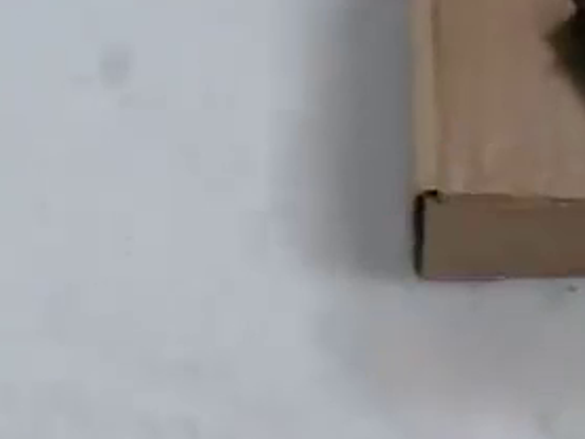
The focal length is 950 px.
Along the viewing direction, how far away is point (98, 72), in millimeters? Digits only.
316
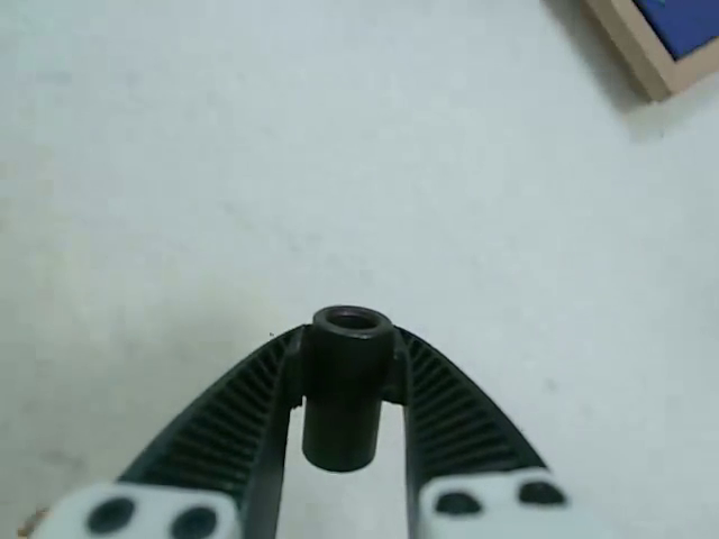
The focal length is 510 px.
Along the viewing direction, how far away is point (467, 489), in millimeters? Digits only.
79
